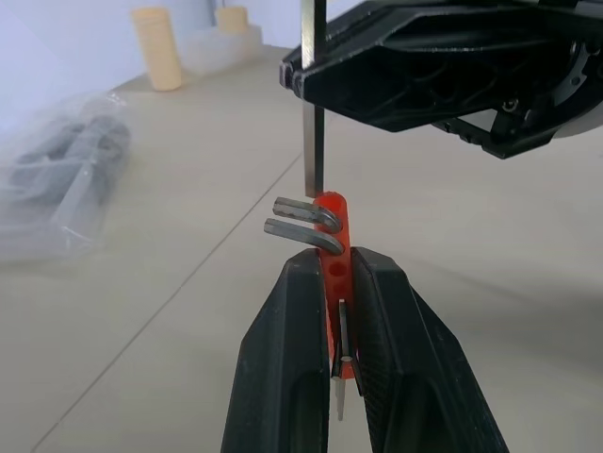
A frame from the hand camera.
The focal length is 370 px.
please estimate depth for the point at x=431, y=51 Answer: 7.5cm from the camera.
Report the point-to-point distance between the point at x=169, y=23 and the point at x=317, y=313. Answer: roughly 66.2cm
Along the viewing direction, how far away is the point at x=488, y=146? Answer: Its depth is about 11.1cm.
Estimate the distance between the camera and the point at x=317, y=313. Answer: Somewhere near 6.6cm.
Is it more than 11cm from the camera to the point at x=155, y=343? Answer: yep
